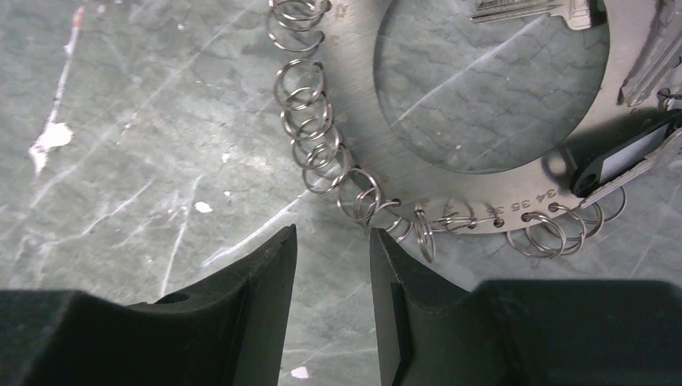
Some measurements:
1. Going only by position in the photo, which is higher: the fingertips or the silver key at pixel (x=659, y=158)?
the silver key at pixel (x=659, y=158)
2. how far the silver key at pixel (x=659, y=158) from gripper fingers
13.6cm
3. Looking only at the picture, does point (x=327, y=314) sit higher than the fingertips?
no
